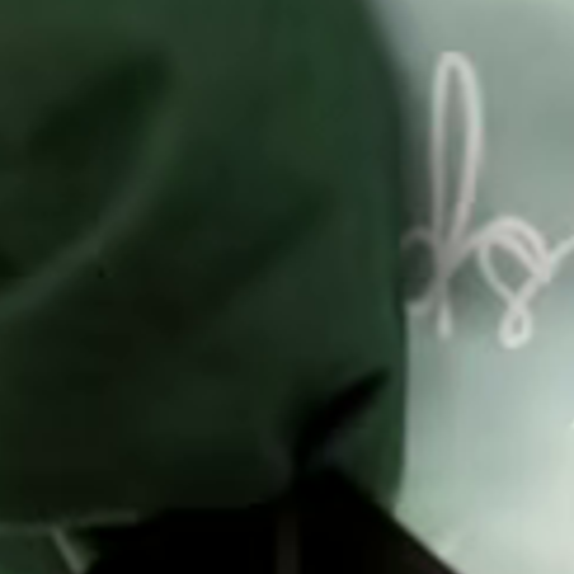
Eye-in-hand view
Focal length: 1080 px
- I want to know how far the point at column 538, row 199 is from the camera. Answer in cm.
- 14.6 centimetres or so.
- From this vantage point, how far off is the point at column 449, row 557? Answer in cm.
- Estimated at 19.9 centimetres.
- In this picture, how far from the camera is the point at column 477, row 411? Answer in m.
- 0.176 metres or so.
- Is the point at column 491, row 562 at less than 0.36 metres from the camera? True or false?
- true
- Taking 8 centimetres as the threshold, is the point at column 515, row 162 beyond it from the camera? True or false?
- true
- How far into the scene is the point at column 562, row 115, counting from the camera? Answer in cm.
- It's about 13.6 centimetres away.
